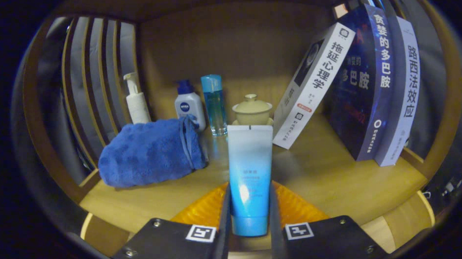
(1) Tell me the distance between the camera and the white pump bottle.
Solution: 0.281 meters.
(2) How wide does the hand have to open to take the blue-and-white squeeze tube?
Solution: 0.033 meters.
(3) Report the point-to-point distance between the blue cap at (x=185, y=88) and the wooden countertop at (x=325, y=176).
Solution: 0.326 meters.
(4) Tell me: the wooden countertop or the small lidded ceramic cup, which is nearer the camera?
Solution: The wooden countertop.
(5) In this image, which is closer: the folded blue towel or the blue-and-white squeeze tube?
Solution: The blue-and-white squeeze tube.
